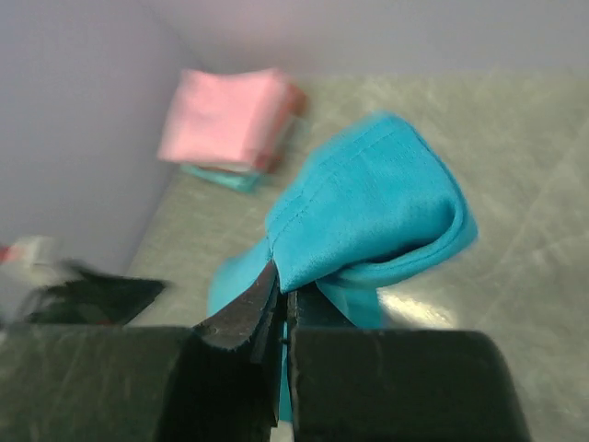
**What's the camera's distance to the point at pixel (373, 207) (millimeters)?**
Estimated at 112 millimetres.

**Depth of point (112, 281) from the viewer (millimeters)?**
It's about 438 millimetres away.

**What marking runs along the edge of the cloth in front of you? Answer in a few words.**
a line of stitching

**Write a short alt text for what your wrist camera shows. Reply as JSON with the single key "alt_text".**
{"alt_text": "Dark gripper jaws at a piece of teal fabric above a grey-green surface, with a blurry pink stack behind it."}

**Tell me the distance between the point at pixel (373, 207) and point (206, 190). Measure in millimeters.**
About 710 millimetres.

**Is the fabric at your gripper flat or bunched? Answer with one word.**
Bunched

